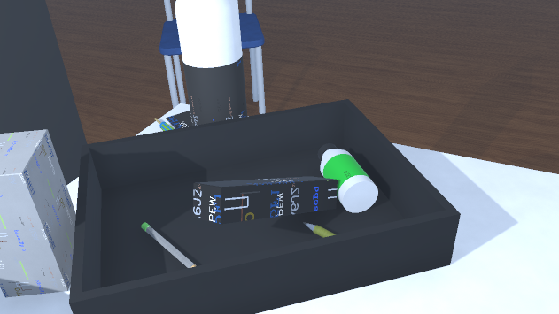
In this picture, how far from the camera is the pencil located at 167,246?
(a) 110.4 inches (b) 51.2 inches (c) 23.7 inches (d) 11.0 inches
(c)
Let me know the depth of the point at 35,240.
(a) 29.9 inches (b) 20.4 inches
(b)
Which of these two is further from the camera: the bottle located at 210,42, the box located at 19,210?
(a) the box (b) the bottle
(b)
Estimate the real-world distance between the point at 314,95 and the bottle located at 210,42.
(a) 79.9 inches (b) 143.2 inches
(a)
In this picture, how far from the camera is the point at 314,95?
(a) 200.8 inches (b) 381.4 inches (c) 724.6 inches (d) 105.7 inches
(d)
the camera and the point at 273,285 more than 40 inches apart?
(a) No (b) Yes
(a)
